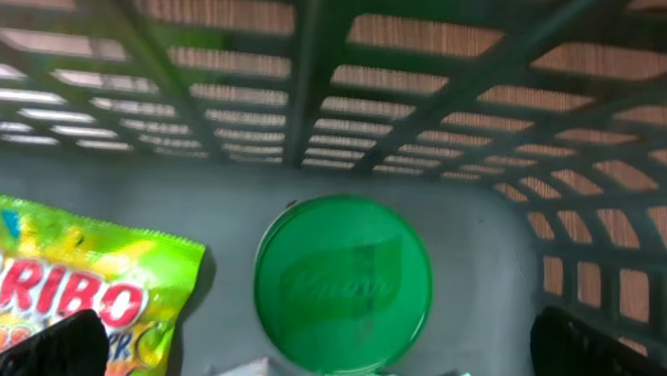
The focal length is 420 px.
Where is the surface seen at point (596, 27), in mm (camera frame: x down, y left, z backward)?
(-27, -43, -69)

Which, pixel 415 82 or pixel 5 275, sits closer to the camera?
pixel 415 82

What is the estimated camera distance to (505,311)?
241 millimetres

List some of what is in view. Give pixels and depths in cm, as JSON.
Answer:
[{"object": "Haribo bag", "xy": [33, 293], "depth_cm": 19.1}, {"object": "round green lid", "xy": [341, 283], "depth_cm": 14.9}]

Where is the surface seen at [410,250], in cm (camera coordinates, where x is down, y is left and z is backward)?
(2.2, -2.8, -15.1)

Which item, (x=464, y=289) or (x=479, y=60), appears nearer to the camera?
(x=479, y=60)

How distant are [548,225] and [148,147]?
0.20m

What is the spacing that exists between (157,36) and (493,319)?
0.23 m

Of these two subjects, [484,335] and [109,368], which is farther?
[484,335]

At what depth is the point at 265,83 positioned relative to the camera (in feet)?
0.34

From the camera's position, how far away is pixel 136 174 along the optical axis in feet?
0.71

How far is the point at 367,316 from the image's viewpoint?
14.9 centimetres

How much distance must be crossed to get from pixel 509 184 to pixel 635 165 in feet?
0.23

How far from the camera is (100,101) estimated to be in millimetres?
127

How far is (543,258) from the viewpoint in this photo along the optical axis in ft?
0.74

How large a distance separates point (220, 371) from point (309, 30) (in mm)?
204

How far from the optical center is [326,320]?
148mm

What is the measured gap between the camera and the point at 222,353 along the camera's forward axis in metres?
0.22
